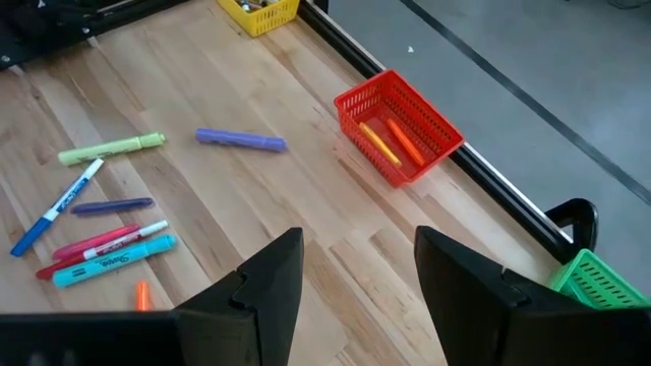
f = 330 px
If we only count the gripper's forward direction, how far is the teal Sharpie from the fingertips, in inches? 8.2
If we only count the gripper's forward direction, how far is the purple marker at x=209, y=136 from the fingertips, in inches? 13.5
If we only count the gripper's forward direction, how far is the green basket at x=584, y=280 from the fingertips, in inches? 9.4
Alignment to the green basket, two components please: lateral and vertical. In inches, please. Count right and down as positive. 11.9, 7.8
By how much, and which way, is the teal Sharpie off to the side of the gripper, in inches? Count right as positive. -10.2
Tell me the sideways distance I'd have to cover to line up with the purple marker at x=209, y=136. In inches, please. Positive means right. -6.9
Vertical misalignment, gripper frame, to the teal Sharpie: how much and which way, in inches? Positive means down. 6.1
